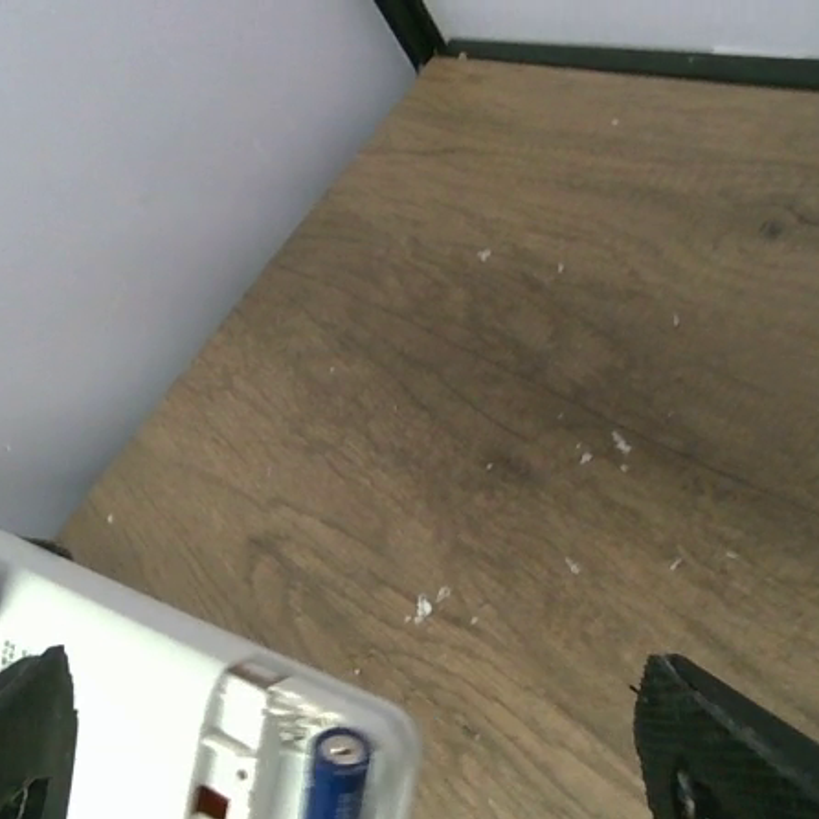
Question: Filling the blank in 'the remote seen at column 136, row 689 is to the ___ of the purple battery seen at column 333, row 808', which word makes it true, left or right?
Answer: left

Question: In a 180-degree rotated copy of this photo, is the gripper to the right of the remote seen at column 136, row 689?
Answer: no

